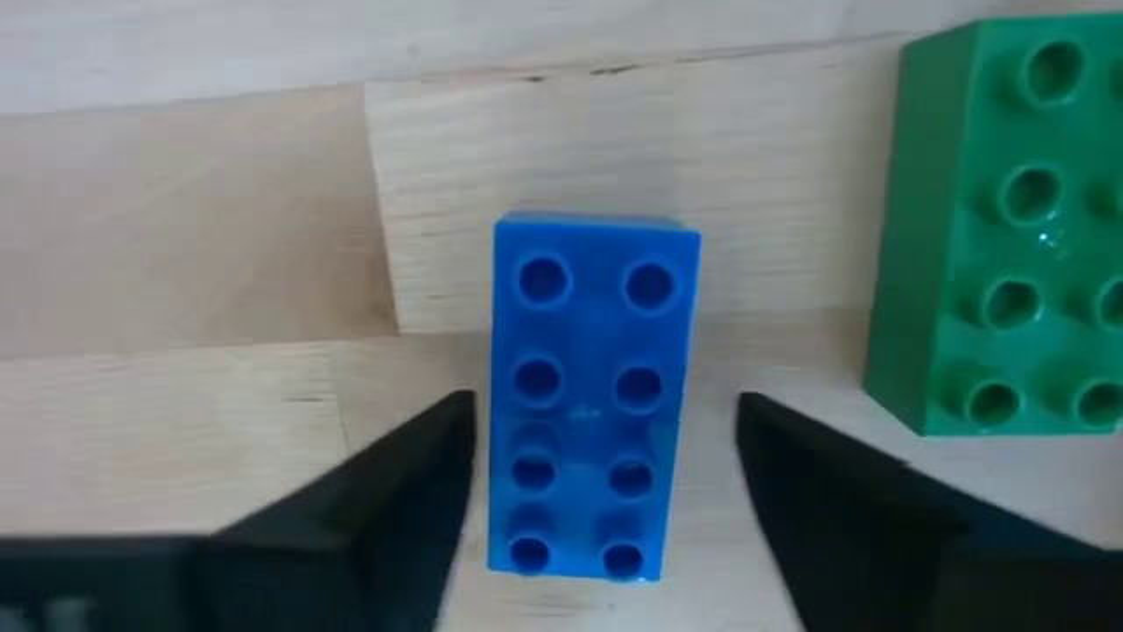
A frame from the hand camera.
From the image, the width of the blue block at (593,351) is estimated at 3.0 cm.
Measured in 3D, the distance from the blue block at (593,351) to the green block at (1008,229) is 6.4 cm.
Along its longest axis, the blue block at (593,351) measures 6.0 cm.
